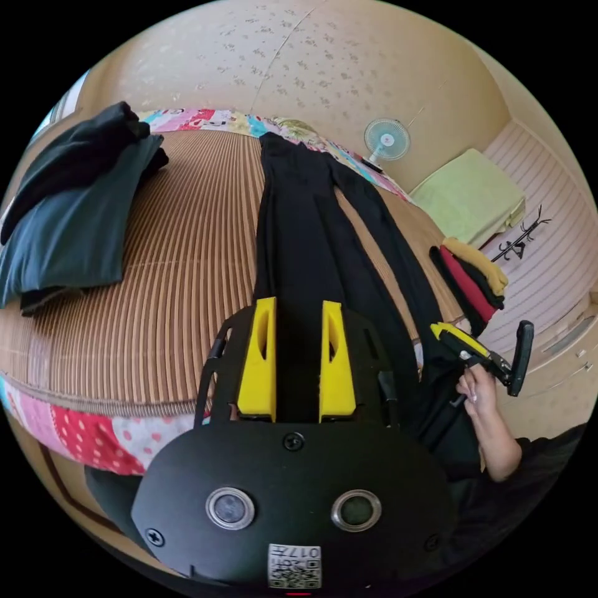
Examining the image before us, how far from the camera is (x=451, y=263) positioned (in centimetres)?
59.4

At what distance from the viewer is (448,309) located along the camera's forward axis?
1.561 ft

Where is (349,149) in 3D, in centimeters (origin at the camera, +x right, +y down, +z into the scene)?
(45.2, -146.4, 123.3)

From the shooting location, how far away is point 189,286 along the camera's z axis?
17.5 cm

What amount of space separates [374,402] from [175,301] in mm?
197

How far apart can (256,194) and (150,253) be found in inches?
9.44

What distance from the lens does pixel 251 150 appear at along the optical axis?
0.450 meters

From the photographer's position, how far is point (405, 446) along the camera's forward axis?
0.138 ft

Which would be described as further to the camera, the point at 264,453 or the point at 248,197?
the point at 248,197

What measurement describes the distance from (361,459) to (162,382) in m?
0.166

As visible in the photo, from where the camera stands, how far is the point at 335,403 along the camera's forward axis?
0.210 feet

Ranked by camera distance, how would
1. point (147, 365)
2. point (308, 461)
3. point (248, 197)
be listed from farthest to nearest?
1. point (248, 197)
2. point (147, 365)
3. point (308, 461)

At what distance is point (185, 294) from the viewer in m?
0.169

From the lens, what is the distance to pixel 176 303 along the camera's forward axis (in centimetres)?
16.1

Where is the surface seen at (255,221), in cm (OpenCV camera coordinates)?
(-7.7, -14.1, 27.0)

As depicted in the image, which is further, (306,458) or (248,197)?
(248,197)

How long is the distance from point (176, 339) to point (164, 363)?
0.027 metres

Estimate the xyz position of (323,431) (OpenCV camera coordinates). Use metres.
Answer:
(0.007, 0.041, 0.049)

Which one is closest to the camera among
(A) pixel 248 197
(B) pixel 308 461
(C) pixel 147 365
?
(B) pixel 308 461

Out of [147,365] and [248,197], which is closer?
[147,365]

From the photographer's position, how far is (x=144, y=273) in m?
0.157

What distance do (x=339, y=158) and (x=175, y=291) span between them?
50.30 inches
